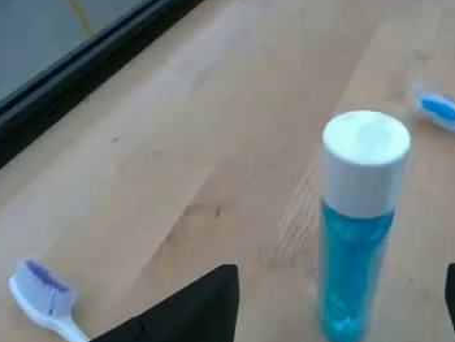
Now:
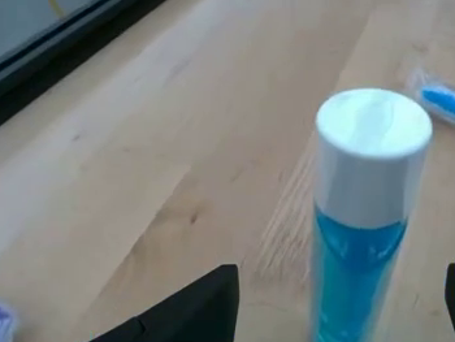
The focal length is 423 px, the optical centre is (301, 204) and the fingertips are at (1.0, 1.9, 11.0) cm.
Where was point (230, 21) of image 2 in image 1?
[248, 33]
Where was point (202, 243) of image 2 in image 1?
[225, 234]
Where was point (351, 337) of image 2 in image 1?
[350, 308]
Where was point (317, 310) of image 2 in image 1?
[324, 289]
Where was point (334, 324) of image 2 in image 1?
[337, 297]
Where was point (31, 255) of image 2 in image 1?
[83, 241]
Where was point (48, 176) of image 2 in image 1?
[92, 174]
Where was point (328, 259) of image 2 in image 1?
[333, 247]
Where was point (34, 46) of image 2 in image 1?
[73, 59]
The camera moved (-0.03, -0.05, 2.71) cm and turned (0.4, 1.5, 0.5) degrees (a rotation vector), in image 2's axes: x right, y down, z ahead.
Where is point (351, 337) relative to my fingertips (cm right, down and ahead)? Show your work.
In image 1: (350, 308)
Lens distortion: small
Without the rotation = (350, 308) rotated by (-0.4, -1.5, -0.5) degrees = (340, 310)
Shift in y = 310 - 337 = -27 px
Pixels from centre = 310 - 204 = 106 px
Depth = (focal length × move down - pixels from centre × move ahead) / shift = (423 × (-0.05) - 106 × 2.71) / (-27) = (-21.15 - 287.26) / (-27) = -308.41 / (-27) = 11.4 cm
Right of the camera = (x - centre x) × depth / focal length = (351 - 301) × 11.4 / 423 = 1.3 cm
Down from the camera = (y - centre y) × depth / focal length = (337 - 204) × 11.4 / 423 = 3.6 cm
Offset = (right, down, depth) - fingertips = (1.3, 3.6, 11.4) - (1.0, 1.9, 11.0) = (0.3, 1.7, 0.4) cm
Between the fingers? maybe
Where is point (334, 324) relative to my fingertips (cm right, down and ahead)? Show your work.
In image 1: (337, 297)
Lens distortion: small
Without the rotation = (337, 297) rotated by (-0.4, -1.5, -0.5) degrees = (327, 300)
Shift in y = 300 - 324 = -24 px
Pixels from centre = 300 - 204 = 96 px
Depth = (focal length × move down - pixels from centre × move ahead) / shift = (423 × (-0.05) - 96 × 2.71) / (-24) = (-21.15 - 260.16) / (-24) = -281.31 / (-24) = 11.7 cm
Right of the camera = (x - centre x) × depth / focal length = (334 - 301) × 11.7 / 423 = 0.9 cm
Down from the camera = (y - centre y) × depth / focal length = (324 - 204) × 11.7 / 423 = 3.3 cm
Offset = (right, down, depth) - fingertips = (0.9, 3.3, 11.7) - (1.0, 1.9, 11.0) = (-0.1, 1.4, 0.7) cm
Between the fingers? maybe
